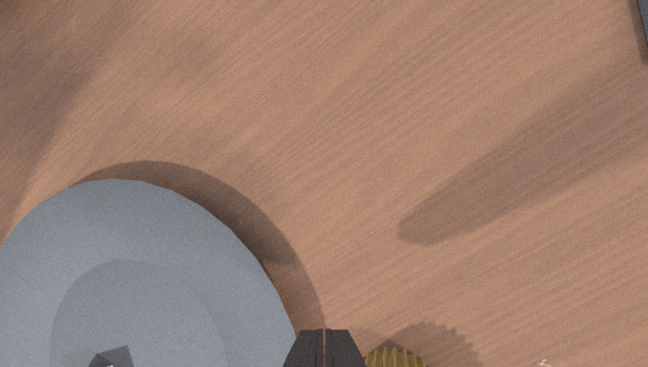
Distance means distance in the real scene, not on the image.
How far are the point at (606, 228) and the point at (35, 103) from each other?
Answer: 0.327 meters
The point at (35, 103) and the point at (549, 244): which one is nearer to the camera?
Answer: the point at (549, 244)
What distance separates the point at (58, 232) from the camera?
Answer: 0.183 meters
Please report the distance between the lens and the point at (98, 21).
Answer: 0.189 meters
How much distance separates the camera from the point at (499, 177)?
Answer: 0.138 meters
